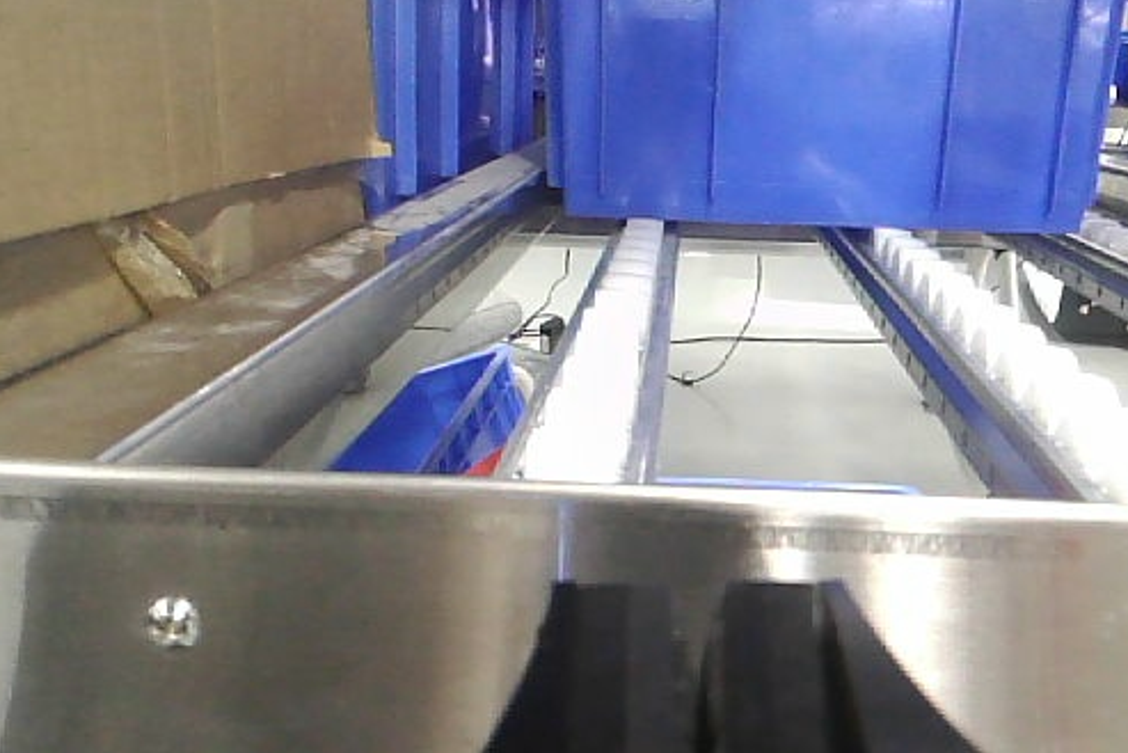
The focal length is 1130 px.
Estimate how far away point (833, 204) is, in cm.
70.7
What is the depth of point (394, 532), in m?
0.203
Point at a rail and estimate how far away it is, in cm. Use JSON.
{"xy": [300, 641], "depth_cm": 20.5}
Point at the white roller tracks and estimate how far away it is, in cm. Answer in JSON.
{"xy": [1035, 378], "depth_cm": 38.9}
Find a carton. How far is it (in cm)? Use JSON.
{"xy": [140, 46], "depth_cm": 33.6}
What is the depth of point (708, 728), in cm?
9.2
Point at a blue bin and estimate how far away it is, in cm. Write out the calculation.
Position in the image: (829, 46)
Edges: (547, 60), (1107, 80)
Size in the image = √((1107 − 547)² + (80 − 60)²) = 560 px
Actual size ≈ 34.1 cm
Distance from the camera = focal length × actual size ÷ size in the image = 1130 × 34.1 ÷ 560 = 68.8 cm
